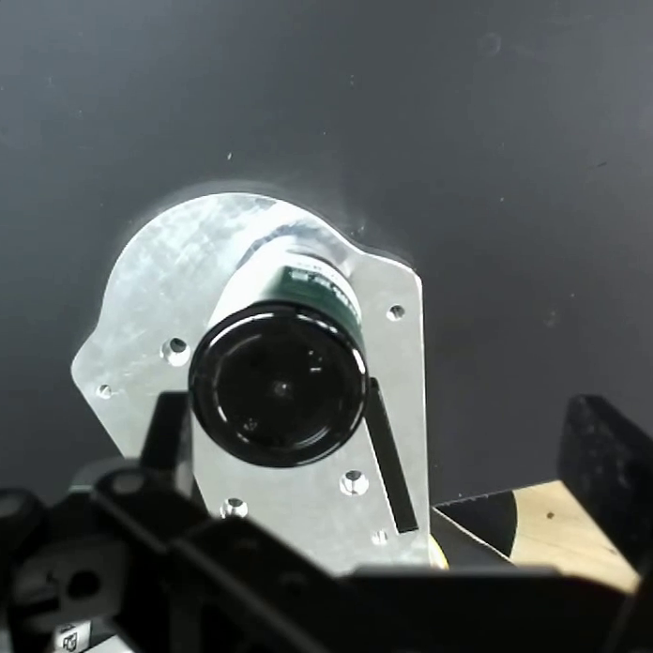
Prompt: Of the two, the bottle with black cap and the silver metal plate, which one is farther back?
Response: the silver metal plate

